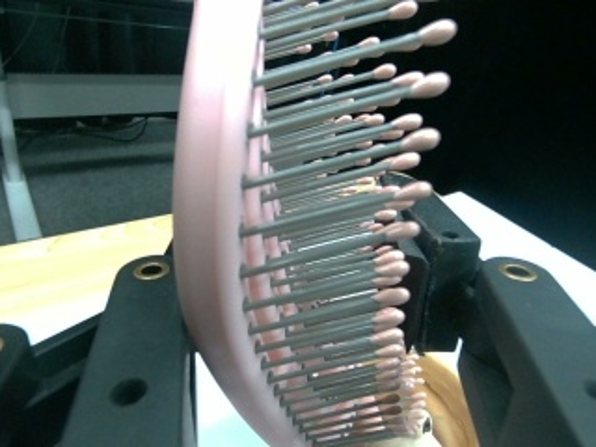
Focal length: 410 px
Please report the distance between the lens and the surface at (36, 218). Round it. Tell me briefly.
1.3 m, roughly.
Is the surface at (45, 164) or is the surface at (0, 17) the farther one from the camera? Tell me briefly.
The surface at (45, 164) is more distant.
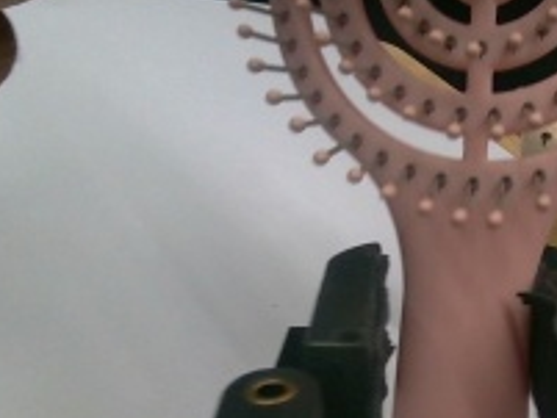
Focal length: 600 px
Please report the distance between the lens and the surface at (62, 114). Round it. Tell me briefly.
0.3 m, roughly.
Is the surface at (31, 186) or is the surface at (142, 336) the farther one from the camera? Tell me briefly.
The surface at (31, 186) is more distant.
